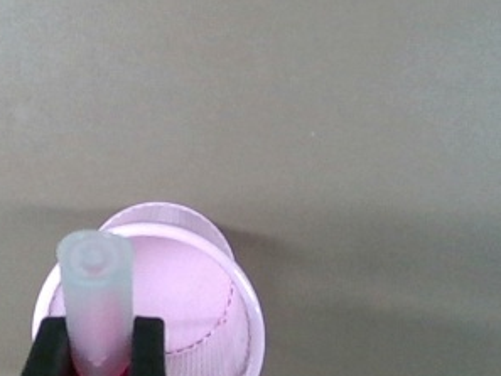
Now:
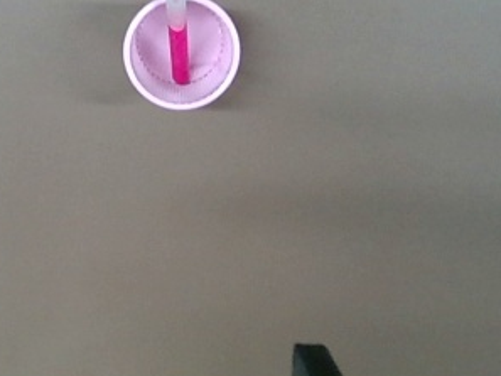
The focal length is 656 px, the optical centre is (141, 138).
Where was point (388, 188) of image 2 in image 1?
out of view
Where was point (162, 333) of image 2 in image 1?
out of view
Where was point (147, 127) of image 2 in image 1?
out of view
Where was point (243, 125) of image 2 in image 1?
out of view
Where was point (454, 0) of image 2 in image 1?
out of view
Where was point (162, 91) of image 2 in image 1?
out of view
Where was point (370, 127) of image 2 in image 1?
out of view
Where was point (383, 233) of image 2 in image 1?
out of view
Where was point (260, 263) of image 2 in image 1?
out of view
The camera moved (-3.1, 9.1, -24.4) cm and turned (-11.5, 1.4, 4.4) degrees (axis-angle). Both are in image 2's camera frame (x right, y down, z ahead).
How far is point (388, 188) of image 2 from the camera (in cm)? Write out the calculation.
Match in image 1: out of view, so can't triangulate
Depth ~ 62.5 cm
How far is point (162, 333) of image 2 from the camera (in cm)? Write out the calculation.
Match in image 1: out of view, so can't triangulate
Depth ~ 66.9 cm
